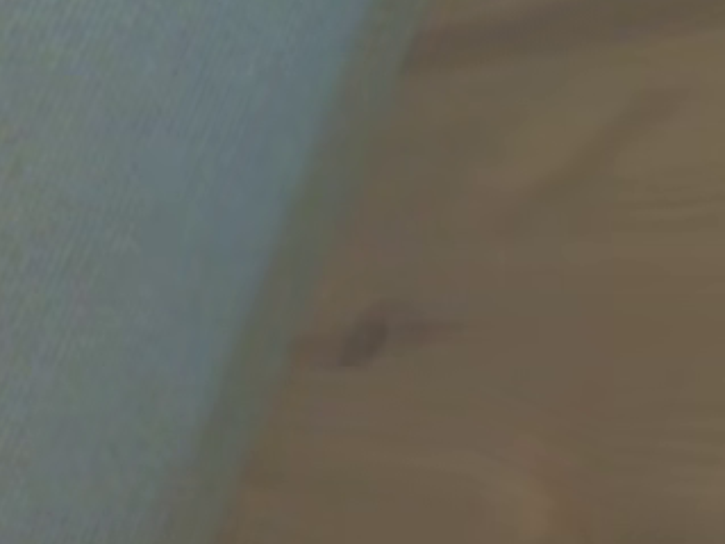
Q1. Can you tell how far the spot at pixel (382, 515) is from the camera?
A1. 42.4 centimeters

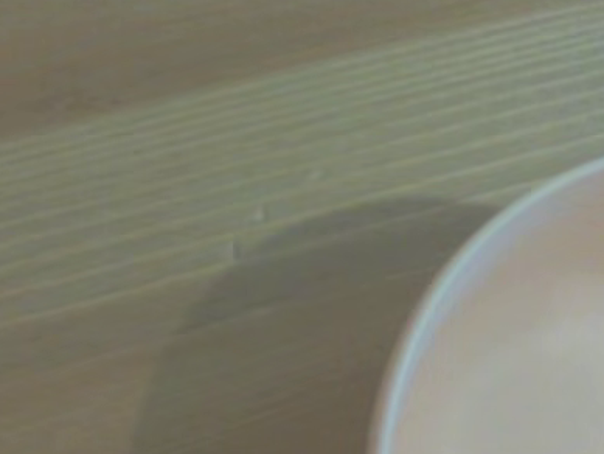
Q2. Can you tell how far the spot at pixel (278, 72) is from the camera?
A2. 22.5 centimeters

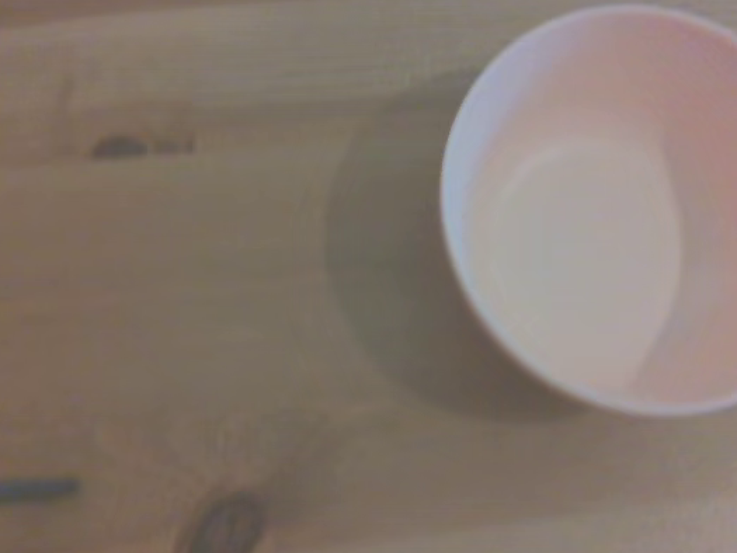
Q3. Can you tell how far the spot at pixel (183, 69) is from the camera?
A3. 33.7 centimeters

